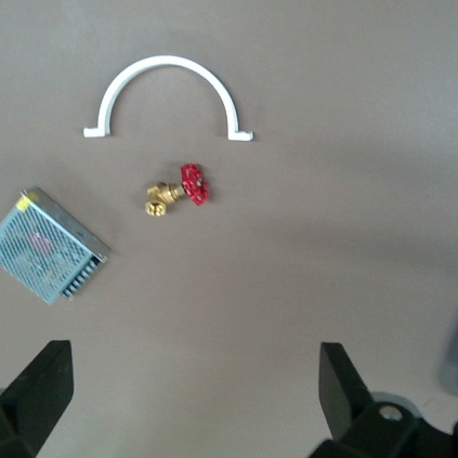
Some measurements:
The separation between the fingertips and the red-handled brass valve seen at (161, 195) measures 352 millimeters.
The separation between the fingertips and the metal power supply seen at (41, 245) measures 422 millimeters.
